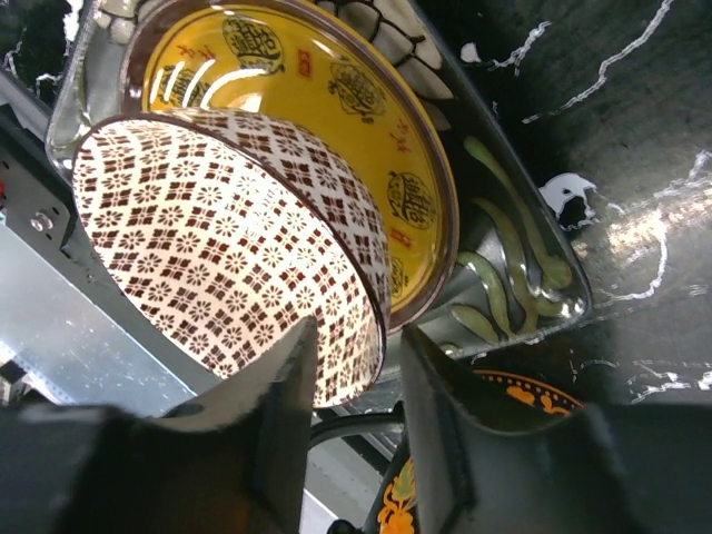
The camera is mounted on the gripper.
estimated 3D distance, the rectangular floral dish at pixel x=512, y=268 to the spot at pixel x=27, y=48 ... 10.2in
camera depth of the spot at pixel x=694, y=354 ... 6.5in
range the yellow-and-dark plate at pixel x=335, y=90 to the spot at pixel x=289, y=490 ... 4.8in
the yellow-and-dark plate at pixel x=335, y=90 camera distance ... 5.8in
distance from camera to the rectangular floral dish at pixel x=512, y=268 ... 6.1in
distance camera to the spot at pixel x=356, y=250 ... 4.3in
